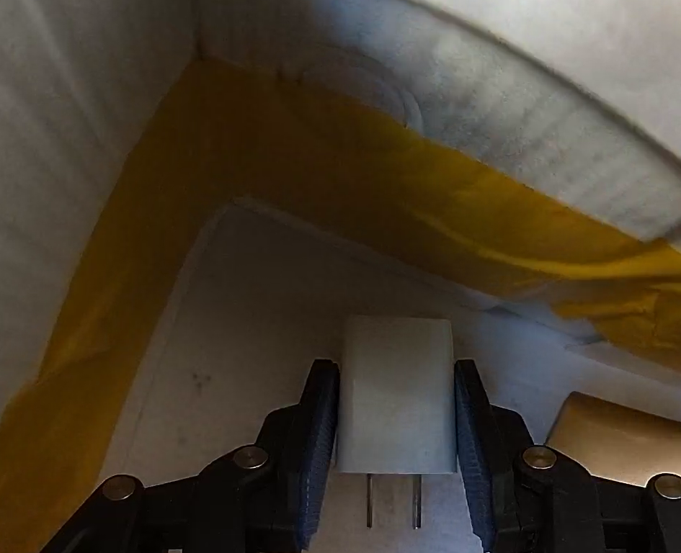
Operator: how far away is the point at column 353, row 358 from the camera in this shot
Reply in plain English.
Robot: About 4.4 inches.
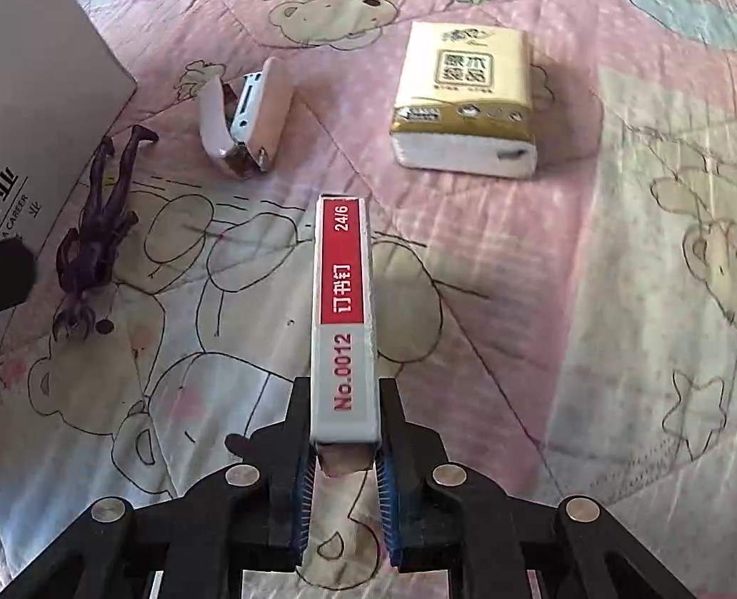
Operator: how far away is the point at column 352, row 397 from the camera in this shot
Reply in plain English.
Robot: About 4.0 inches.
